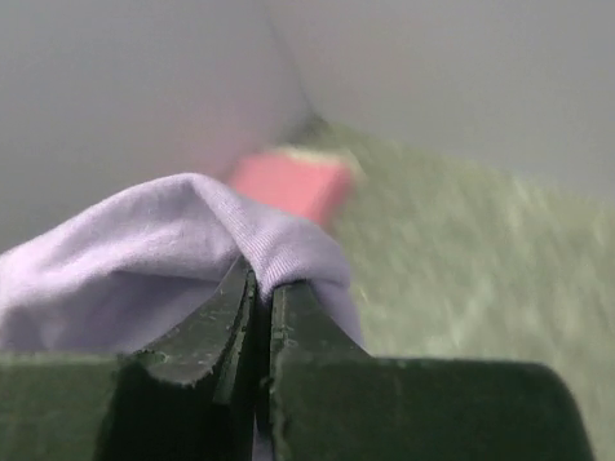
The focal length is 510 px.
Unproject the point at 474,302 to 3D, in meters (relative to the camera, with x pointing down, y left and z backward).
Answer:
(0.092, -0.213, -0.661)

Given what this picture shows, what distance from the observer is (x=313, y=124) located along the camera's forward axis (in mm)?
1062

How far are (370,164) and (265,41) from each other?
0.30 meters

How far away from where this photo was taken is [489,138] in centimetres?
74.0

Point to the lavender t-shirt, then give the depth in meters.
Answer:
(162, 243), 0.147 meters

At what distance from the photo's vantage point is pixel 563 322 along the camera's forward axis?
1.980 feet

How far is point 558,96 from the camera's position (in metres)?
0.60

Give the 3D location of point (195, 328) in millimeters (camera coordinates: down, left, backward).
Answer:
(17, 20, -89)

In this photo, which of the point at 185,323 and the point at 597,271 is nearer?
the point at 185,323

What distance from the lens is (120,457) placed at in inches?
1.34

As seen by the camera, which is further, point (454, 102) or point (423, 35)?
point (454, 102)

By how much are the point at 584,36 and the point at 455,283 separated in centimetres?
33.1

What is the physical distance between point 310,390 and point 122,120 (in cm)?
83.8

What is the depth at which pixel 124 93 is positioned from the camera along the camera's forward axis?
0.78 meters

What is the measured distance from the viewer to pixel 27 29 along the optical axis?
2.158 feet

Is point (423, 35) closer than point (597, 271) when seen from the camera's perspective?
No

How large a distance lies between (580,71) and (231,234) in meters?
0.55

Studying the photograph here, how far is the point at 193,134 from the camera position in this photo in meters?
0.89
